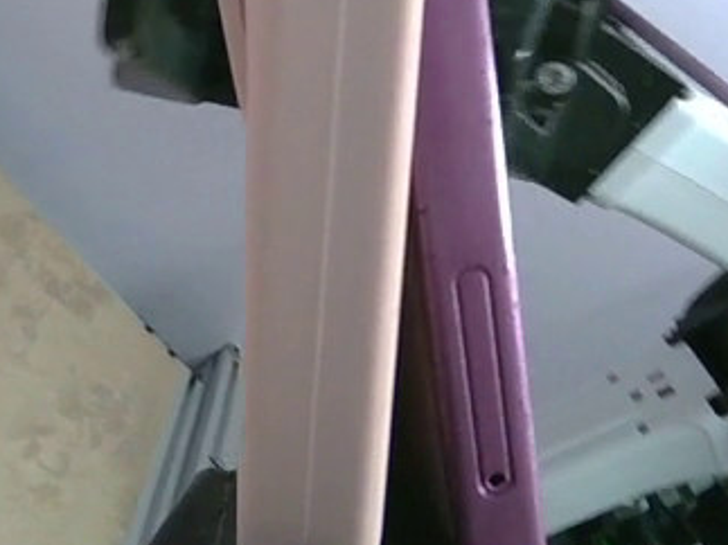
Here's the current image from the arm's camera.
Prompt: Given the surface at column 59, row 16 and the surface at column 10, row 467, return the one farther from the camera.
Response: surface at column 59, row 16

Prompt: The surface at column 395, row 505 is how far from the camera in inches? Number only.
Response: 3.2

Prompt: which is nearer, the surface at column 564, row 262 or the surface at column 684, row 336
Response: surface at column 684, row 336

